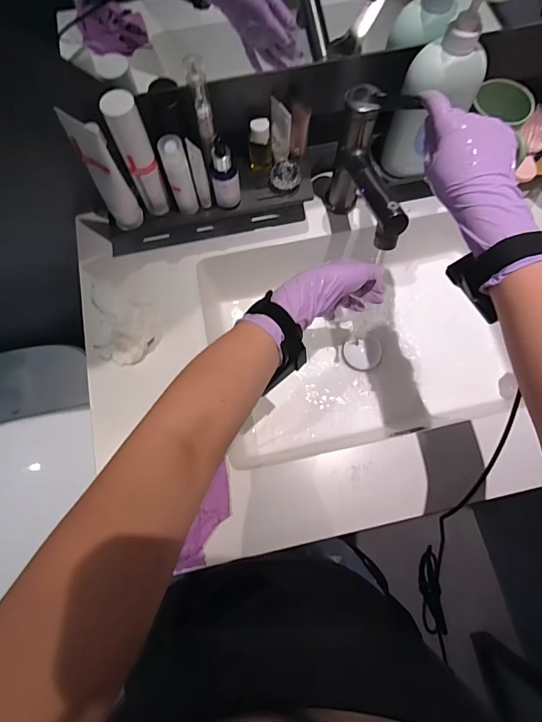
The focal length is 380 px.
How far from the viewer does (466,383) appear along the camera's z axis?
27.61 inches

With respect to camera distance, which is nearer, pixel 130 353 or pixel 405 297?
pixel 130 353

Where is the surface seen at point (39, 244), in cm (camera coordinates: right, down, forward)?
(-81.6, -41.0, 134.7)

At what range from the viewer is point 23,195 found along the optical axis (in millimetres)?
1243

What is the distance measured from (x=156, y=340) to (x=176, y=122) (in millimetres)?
277

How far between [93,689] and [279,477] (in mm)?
360

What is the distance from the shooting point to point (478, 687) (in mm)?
1115

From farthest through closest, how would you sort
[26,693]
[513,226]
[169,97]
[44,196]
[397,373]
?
[44,196] > [397,373] > [169,97] > [513,226] > [26,693]

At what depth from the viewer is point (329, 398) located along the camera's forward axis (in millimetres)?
661

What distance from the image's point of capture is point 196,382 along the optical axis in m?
0.288

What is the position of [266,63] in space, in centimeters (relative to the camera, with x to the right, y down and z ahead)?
(-0.7, -51.2, 65.7)

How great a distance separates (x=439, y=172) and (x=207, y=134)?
28.0 centimetres

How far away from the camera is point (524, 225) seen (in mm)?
331

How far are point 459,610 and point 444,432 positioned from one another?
106.3 centimetres

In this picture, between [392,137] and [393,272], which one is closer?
[392,137]

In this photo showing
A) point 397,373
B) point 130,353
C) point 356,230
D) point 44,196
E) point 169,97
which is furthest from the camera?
point 44,196

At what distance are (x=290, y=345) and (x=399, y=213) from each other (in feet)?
0.665

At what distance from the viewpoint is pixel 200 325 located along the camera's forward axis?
0.569 metres

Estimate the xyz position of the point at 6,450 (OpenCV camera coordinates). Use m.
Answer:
(-0.617, 0.208, 0.891)

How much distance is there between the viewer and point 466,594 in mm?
1236

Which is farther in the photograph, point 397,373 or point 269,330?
point 397,373

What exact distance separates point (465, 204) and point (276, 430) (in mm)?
420

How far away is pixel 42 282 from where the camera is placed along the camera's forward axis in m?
1.408
